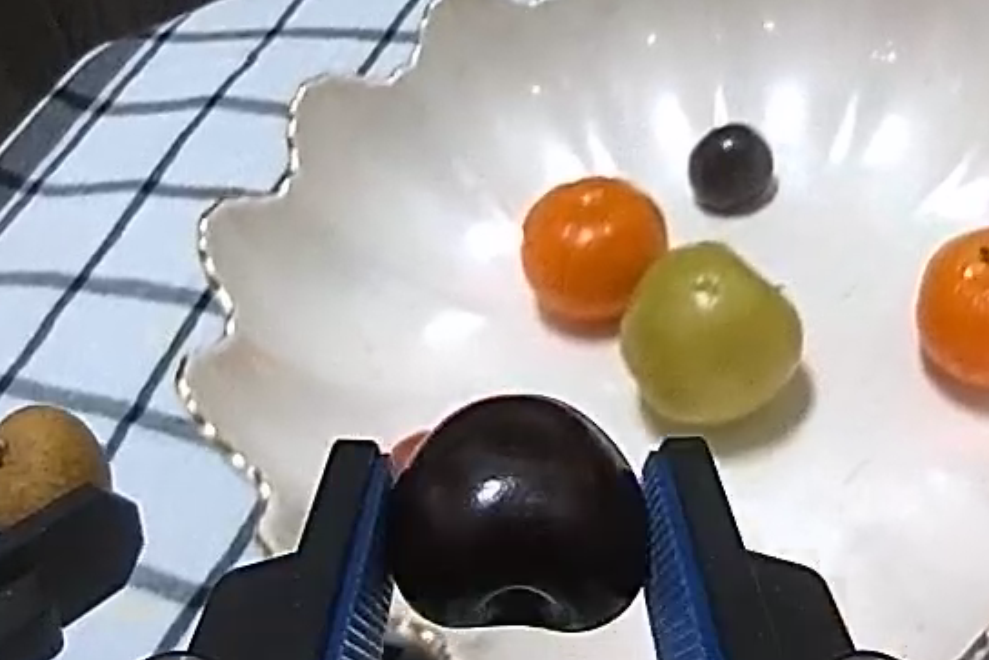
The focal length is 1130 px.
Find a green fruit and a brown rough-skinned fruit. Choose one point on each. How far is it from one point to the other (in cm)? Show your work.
Green fruit: at (708, 331), depth ≈ 27.5 cm
Brown rough-skinned fruit: at (37, 464), depth ≈ 15.2 cm
Gap in the image plane ≈ 11.9 cm
Depth gap = 27.5 - 15.2 = 12.3 cm
Straight-line distance = √(gap in the image plane² + depth gap²) = √(11.9² + 12.3²) = 17.1 cm
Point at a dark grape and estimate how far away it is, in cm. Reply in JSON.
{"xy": [729, 168], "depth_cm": 35.2}
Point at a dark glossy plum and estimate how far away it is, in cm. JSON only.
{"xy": [517, 535], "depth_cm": 10.6}
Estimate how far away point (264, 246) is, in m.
0.32
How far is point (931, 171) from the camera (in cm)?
34.5
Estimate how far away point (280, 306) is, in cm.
31.7
